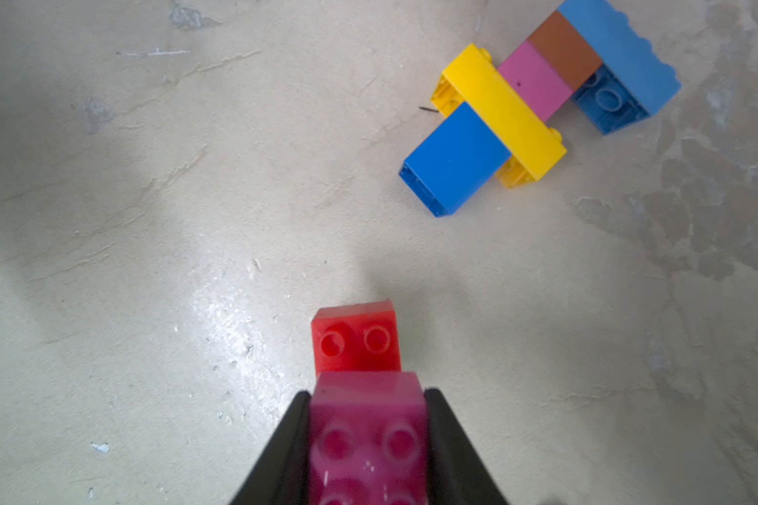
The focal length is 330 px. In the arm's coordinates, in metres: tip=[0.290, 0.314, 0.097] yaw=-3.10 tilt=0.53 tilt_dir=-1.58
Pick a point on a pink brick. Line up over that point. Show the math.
Pink brick: pixel (366, 406)
Going straight down, the gripper lands at: (371, 414)
Offset right in the picture ≈ -0.002 m
Offset up in the picture ≈ 0.009 m
Picture right, in the arm's axes = (cos(yaw), sin(yaw)) = (cos(-3.10), sin(-3.10)) = (-0.999, -0.042)
Picture up, in the arm's axes = (-sin(yaw), cos(yaw)) = (0.042, -0.999)
Move = offset right * picture right + offset up * picture up = -0.002 * (-0.999, -0.042) + 0.009 * (0.042, -0.999) = (0.002, -0.009) m
Goal = tip + move = (0.290, 0.314) + (0.002, -0.009) = (0.292, 0.305) m
Length of the move = sqrt(0.002^2 + (-0.009)^2) = 0.009 m
Lined up before moving (within 0.02 m)? 0.009 < 0.02, so yes
